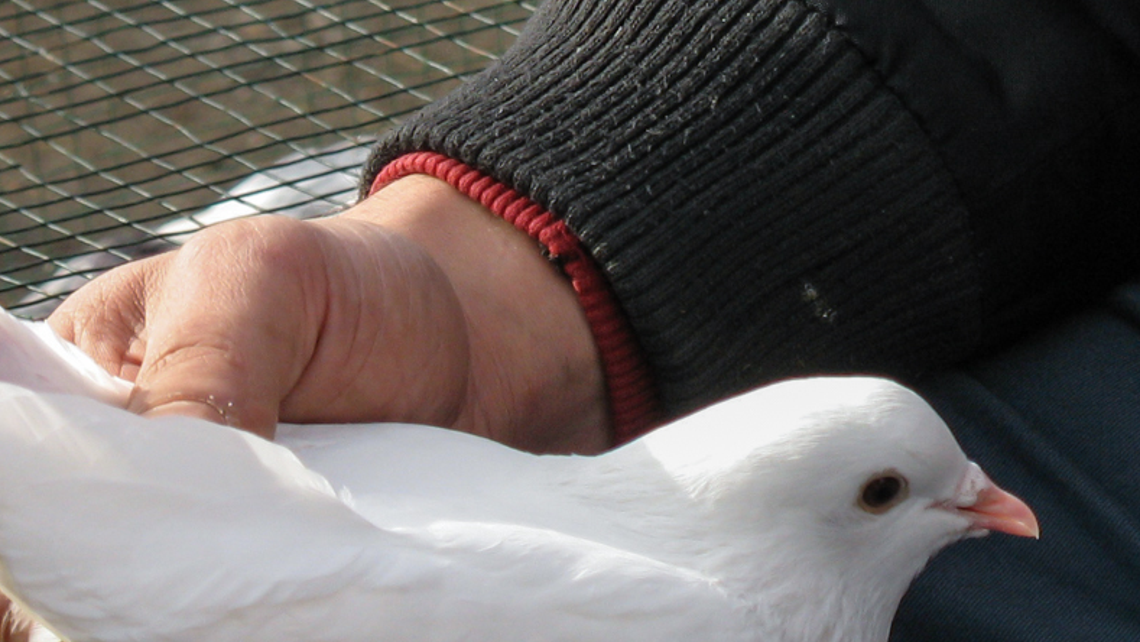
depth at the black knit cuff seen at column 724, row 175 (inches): 20.5
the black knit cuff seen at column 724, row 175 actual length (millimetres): 118
